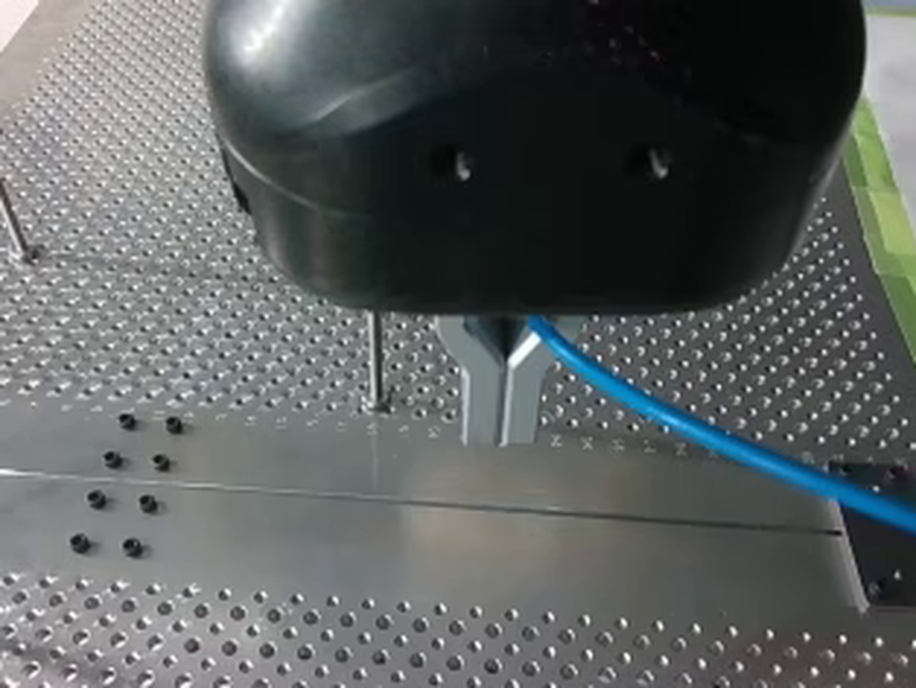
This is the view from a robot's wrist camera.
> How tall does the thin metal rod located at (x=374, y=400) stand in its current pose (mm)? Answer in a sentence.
The thin metal rod located at (x=374, y=400) rises 66mm from the tabletop.
